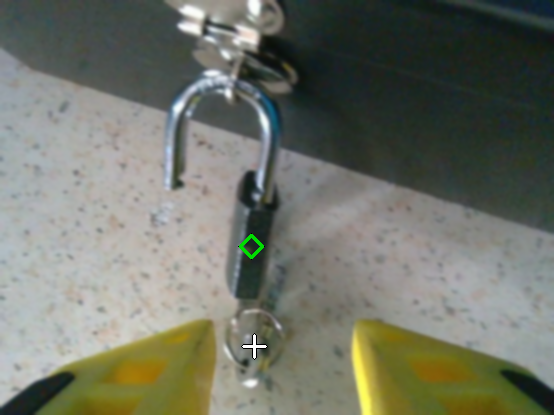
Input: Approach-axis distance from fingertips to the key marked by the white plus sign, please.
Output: 0.7 inches
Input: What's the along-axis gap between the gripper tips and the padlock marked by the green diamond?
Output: 0.4 inches
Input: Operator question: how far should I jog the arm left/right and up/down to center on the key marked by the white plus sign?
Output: 0.4 inches left, 0.9 inches down
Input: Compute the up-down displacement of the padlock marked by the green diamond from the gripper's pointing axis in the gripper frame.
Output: 0.9 inches up
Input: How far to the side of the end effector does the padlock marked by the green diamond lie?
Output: 0.3 inches left
